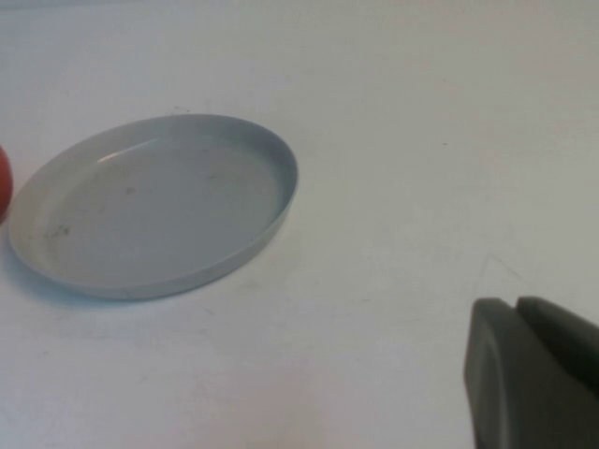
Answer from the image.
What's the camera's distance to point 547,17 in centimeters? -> 54.8 cm.
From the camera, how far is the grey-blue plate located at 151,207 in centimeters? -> 35.9 cm.
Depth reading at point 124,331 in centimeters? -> 28.6 cm.
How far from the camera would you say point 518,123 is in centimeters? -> 40.6 cm.
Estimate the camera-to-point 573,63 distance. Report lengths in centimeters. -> 47.3 cm.
